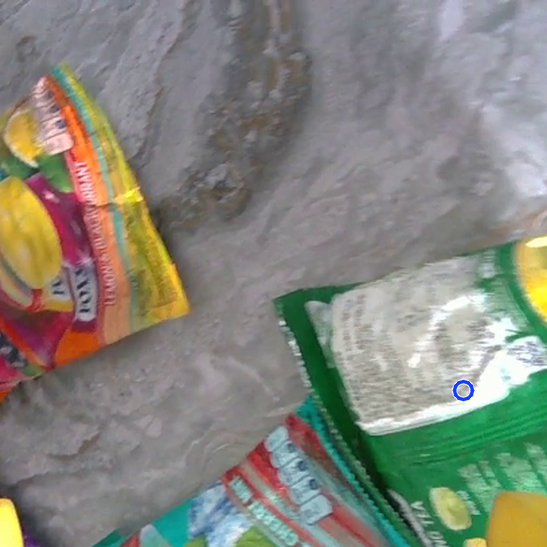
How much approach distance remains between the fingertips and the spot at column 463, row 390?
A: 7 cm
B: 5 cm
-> A
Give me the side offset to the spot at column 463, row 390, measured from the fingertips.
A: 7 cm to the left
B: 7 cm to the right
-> B
